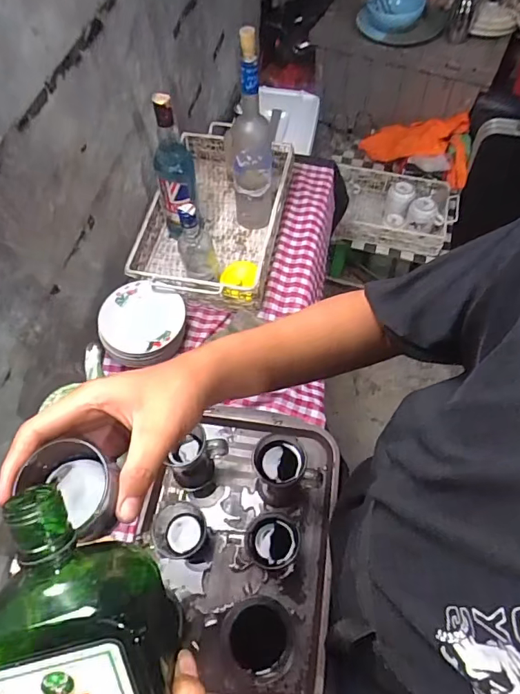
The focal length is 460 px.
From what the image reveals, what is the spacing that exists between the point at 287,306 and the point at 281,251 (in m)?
0.139

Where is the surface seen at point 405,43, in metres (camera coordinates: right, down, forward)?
(0.487, -1.012, 1.539)

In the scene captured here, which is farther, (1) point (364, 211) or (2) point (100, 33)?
(1) point (364, 211)

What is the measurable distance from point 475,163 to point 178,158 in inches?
42.55

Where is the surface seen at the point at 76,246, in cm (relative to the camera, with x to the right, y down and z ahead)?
(-29.6, -16.2, 74.7)

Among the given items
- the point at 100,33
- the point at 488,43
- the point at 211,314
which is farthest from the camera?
the point at 488,43

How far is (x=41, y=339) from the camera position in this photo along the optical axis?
0.678 metres

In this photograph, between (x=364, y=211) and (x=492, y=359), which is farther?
(x=364, y=211)

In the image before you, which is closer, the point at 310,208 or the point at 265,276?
the point at 265,276

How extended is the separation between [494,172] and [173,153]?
3.761 feet

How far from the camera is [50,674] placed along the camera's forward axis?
218mm

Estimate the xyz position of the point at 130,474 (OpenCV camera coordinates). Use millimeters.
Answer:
(-78, 77, 278)

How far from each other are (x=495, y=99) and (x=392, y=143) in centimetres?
33.2

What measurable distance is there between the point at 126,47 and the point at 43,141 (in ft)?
1.182

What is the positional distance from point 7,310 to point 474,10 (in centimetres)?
167.2

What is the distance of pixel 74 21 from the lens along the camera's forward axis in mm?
640

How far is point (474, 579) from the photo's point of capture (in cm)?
25.9

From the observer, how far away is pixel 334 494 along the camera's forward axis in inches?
27.97

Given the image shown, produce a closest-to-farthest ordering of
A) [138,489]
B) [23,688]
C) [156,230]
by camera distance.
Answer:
[23,688]
[138,489]
[156,230]

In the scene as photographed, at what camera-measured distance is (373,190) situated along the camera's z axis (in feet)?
5.107

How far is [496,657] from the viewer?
23.8cm

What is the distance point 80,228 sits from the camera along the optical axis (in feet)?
2.456

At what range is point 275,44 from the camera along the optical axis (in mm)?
1801
